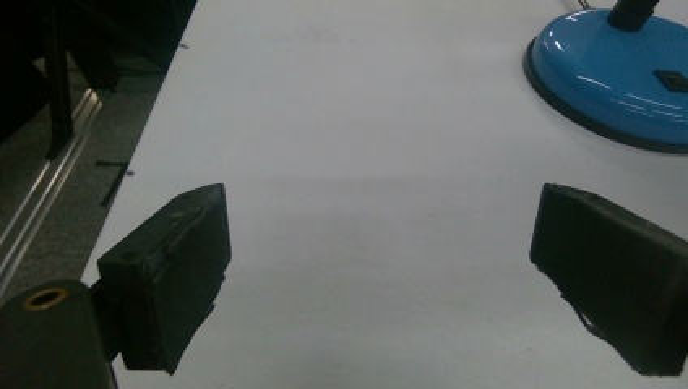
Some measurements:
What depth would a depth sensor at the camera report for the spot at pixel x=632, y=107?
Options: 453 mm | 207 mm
207 mm
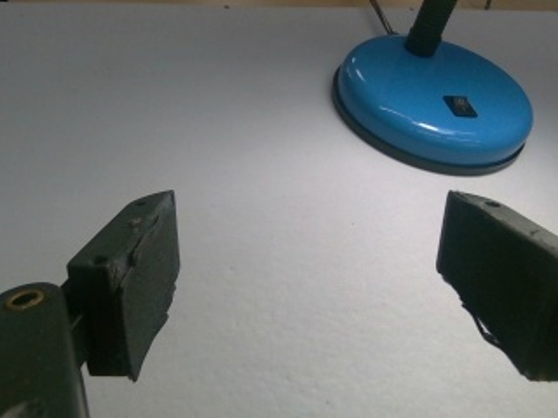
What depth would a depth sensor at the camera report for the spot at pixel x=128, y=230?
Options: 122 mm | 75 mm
75 mm
